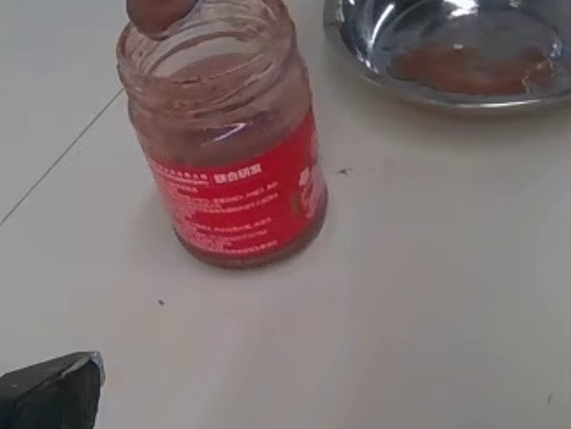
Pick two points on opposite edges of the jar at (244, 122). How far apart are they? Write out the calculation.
True size ≈ 5.4 cm
Edges: (143, 151), (312, 104)
Size in the image = sqrt((312 - 143)^2 + (151 - 104)^2) = 175 px
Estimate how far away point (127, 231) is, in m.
0.273
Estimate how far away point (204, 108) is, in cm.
19.2
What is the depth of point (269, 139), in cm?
20.6
